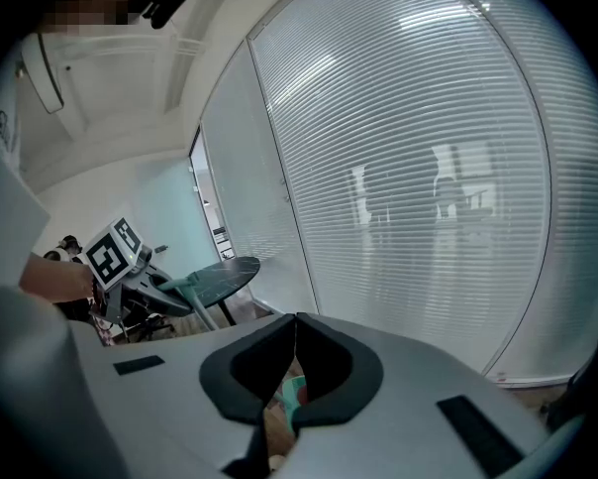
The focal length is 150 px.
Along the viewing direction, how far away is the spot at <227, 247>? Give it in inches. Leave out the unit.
102.5
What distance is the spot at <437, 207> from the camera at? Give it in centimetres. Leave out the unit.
38.9
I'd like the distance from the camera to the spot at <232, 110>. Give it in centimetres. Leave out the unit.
87.3
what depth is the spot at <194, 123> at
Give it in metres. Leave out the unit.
1.350
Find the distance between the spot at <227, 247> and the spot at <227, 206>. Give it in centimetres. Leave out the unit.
145.1
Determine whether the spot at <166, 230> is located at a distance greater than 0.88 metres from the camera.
yes
